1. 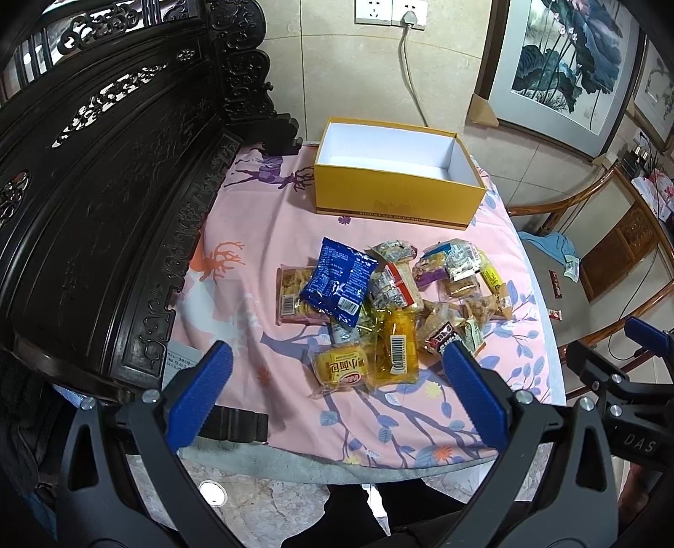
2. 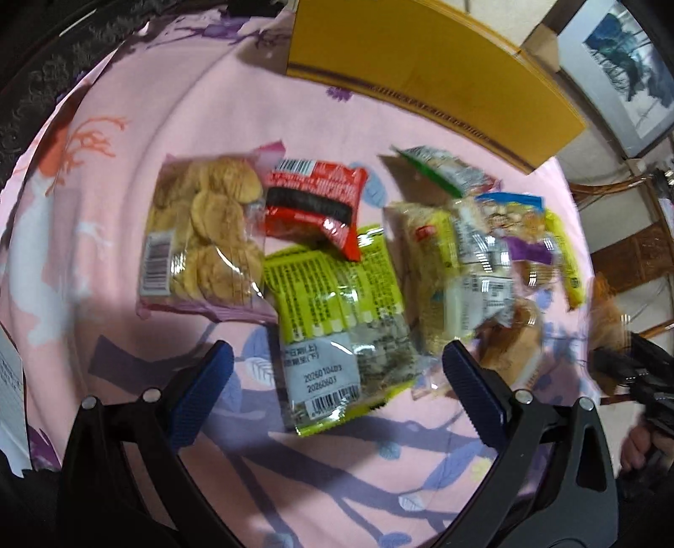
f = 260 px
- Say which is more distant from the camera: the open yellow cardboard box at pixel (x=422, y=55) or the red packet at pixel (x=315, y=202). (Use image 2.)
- The open yellow cardboard box
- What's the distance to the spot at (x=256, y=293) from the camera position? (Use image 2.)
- Around 0.116m
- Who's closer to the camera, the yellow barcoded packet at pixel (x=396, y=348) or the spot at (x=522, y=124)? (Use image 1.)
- The yellow barcoded packet at pixel (x=396, y=348)
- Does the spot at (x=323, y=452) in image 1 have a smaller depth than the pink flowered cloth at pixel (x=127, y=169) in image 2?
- No
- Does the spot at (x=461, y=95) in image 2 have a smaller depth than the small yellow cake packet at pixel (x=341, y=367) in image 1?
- Yes
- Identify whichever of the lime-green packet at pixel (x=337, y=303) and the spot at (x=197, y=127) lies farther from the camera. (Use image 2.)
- The spot at (x=197, y=127)
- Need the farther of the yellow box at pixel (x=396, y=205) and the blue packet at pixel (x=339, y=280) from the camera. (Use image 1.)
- The yellow box
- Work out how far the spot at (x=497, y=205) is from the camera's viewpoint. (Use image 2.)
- Around 0.193m
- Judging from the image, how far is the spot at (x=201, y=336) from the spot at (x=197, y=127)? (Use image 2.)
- Around 0.158m
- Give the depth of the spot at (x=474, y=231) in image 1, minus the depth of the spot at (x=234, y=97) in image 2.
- 0.331m
